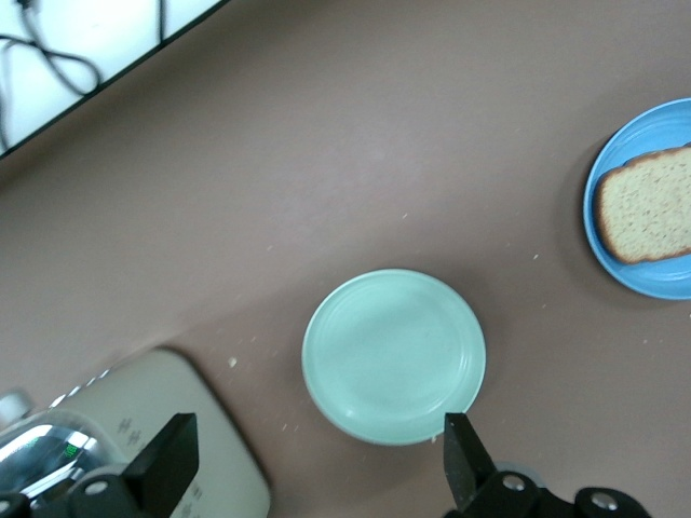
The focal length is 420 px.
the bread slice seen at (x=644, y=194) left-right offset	12 inches to the right
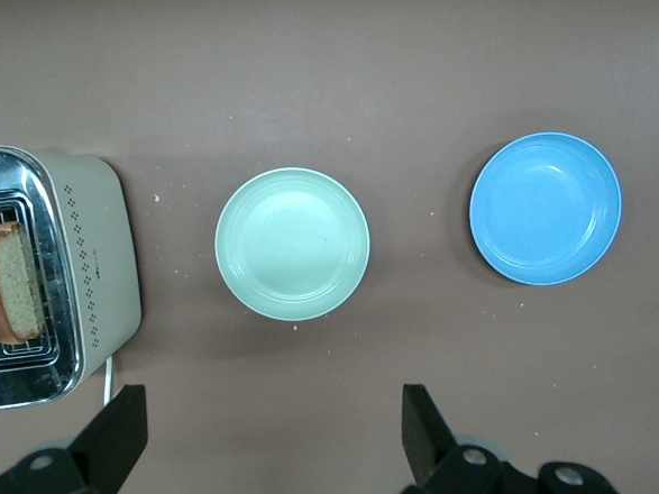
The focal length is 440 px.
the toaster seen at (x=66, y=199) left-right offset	9 inches to the left
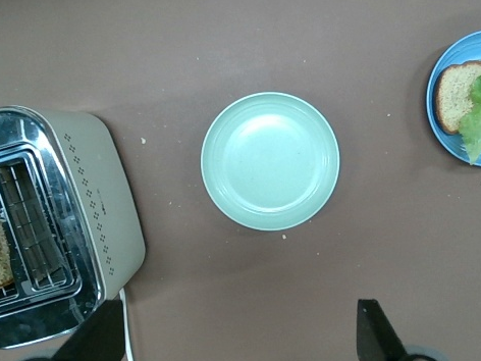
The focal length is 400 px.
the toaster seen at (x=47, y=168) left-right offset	9 inches to the left
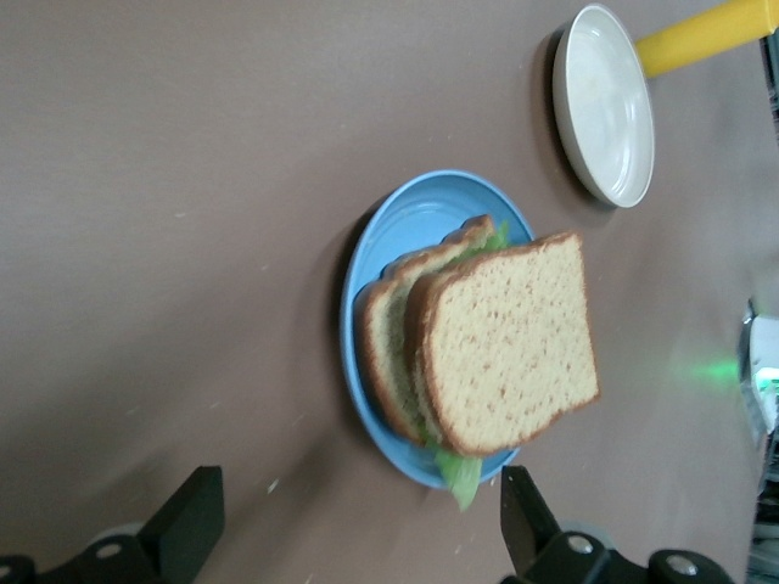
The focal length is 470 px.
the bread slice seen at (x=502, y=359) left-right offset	3 inches to the right
